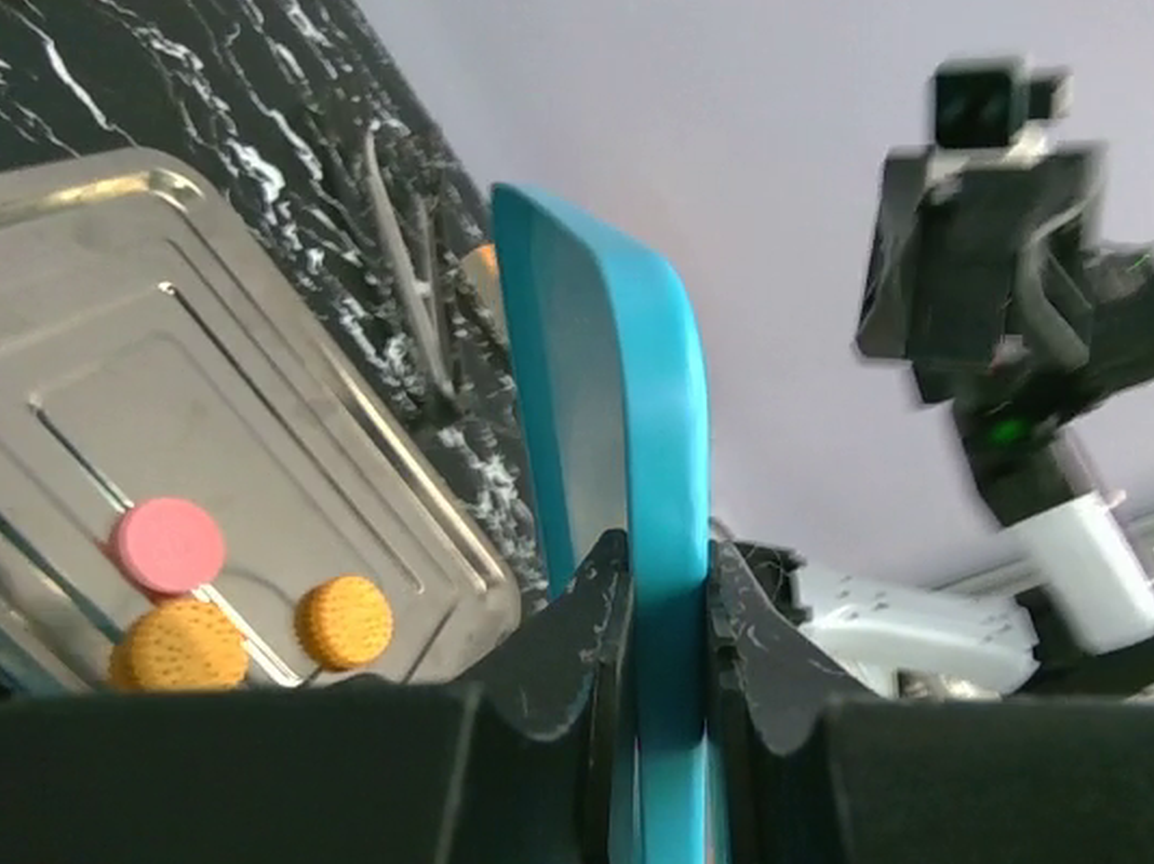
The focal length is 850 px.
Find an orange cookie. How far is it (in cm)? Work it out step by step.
Position in the image: (346, 612)
Edge pixels: (302, 645), (387, 602)
Apparent span = √((387 - 302)² + (645 - 602)²) = 95 px
True span ≈ 4.9 cm
Distance from the camera = focal length · true span / apparent span = 850 · 4.9 / 95 = 43.8 cm
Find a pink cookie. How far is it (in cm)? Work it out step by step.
Position in the image: (169, 541)
Edge pixels: (121, 570), (214, 523)
Apparent span = √((214 - 121)² + (570 - 523)²) = 104 px
True span ≈ 4.3 cm
Distance from the camera = focal length · true span / apparent span = 850 · 4.3 / 104 = 35.1 cm
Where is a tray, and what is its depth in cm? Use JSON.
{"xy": [163, 368], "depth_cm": 41.1}
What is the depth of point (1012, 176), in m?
0.357
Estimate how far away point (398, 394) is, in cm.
56.1
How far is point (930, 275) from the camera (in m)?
0.350
